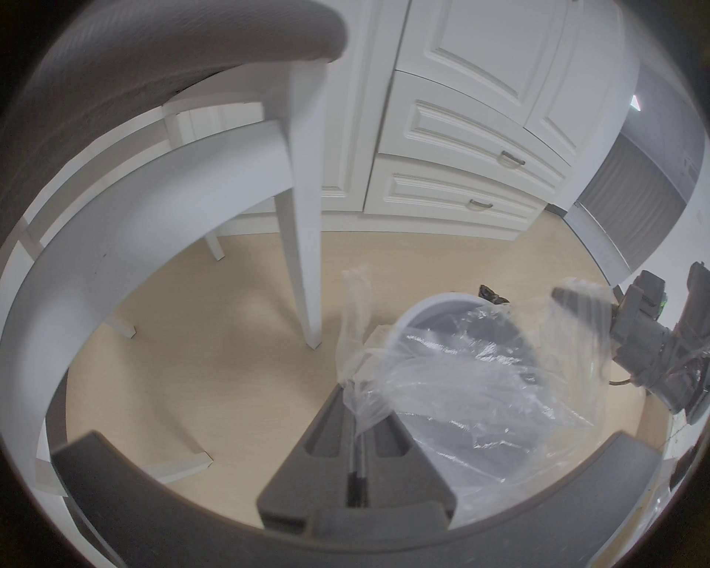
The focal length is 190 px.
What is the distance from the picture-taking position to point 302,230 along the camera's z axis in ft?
0.440

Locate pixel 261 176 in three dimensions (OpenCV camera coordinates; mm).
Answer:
(-47, -54, 83)

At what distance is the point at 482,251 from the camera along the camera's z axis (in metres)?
0.666

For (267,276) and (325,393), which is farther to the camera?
(267,276)

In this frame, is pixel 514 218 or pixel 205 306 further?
pixel 514 218

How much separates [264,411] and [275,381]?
6.2 cm

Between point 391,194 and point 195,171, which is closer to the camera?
point 195,171

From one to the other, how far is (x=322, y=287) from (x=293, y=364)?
19.6cm

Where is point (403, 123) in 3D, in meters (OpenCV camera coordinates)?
(0.101, -0.338, 0.323)

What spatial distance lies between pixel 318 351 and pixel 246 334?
0.164m

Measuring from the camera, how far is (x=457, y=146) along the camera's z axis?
1.212 feet

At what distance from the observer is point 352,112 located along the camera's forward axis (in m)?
0.304

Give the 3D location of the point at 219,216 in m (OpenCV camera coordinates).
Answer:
(-0.063, -0.032, 0.075)

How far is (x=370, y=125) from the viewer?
0.331m

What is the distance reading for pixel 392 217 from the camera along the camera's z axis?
0.576m

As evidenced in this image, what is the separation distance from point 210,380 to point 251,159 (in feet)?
1.398

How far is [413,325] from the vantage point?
0.610 feet

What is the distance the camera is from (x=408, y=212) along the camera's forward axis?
55.1cm

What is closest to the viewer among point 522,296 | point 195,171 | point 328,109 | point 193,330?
point 195,171

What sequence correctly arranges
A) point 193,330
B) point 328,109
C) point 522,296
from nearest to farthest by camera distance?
point 328,109, point 193,330, point 522,296

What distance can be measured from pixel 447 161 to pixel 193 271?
73.7 centimetres

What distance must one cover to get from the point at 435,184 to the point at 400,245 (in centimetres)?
21.4

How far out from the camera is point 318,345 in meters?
0.389
